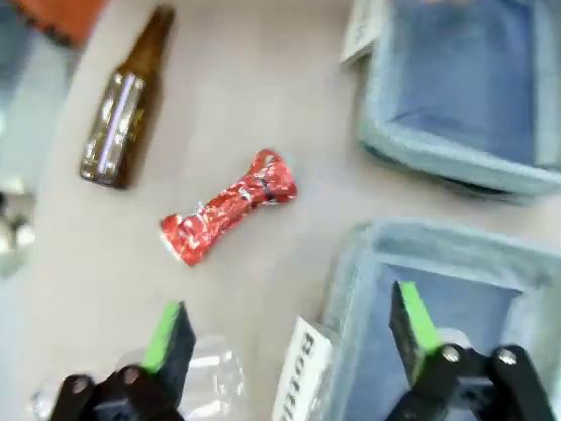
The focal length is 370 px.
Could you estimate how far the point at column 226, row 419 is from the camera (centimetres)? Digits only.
32.4
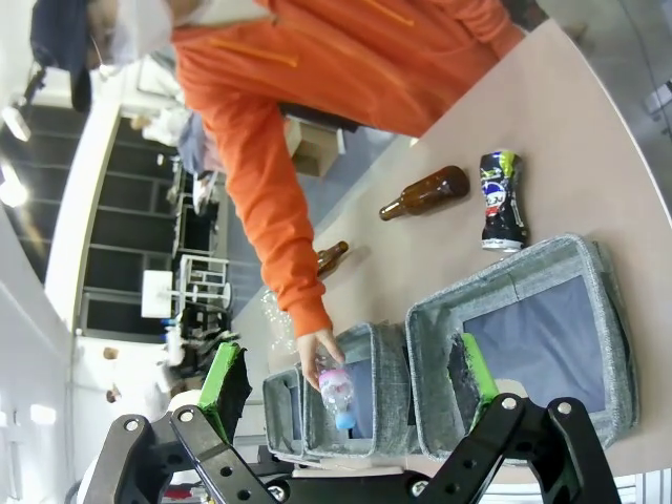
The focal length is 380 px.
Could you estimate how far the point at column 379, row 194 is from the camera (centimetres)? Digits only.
79.3
